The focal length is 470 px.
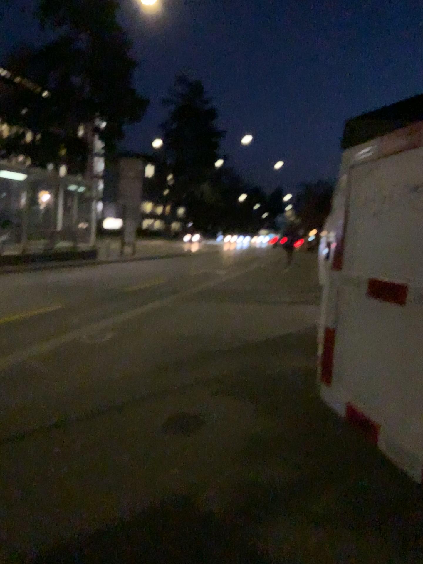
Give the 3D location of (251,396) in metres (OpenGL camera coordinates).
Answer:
(0.35, -1.04, -4.06)

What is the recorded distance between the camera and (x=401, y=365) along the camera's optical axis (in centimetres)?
294

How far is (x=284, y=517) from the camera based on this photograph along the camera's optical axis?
90.9 inches

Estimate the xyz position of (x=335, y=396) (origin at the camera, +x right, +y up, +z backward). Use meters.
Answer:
(1.02, -0.99, -3.88)

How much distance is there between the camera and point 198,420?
3.45m

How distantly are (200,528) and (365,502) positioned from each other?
925 mm

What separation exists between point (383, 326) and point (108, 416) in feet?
6.65

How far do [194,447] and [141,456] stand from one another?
1.17ft

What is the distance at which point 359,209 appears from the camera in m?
3.62

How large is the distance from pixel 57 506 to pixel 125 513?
33 centimetres

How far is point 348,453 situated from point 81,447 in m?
1.69

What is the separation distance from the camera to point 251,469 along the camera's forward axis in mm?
2781

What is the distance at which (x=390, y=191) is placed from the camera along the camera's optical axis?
321cm

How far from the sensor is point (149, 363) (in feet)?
15.8

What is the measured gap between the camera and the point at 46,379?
13.6 feet

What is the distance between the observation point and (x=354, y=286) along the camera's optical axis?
11.9 feet

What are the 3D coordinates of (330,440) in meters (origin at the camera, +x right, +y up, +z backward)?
(0.82, -1.13, -3.24)
